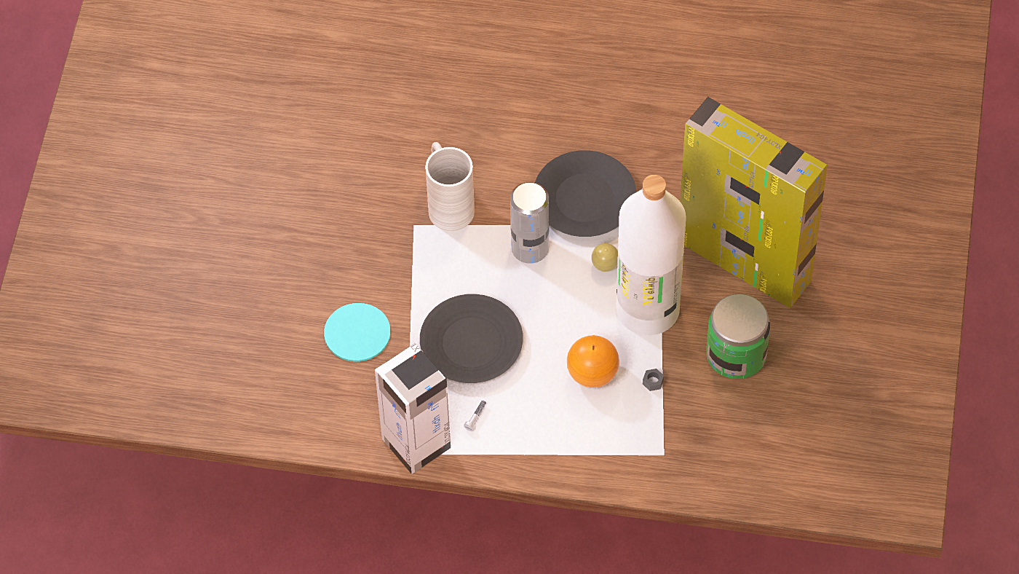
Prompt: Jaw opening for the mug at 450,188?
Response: About 0.06m.

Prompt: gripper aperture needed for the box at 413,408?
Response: About 0.09m.

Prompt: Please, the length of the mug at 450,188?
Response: About 0.12m.

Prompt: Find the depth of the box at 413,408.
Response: About 3.86m.

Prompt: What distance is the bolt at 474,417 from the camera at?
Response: About 4.03m.

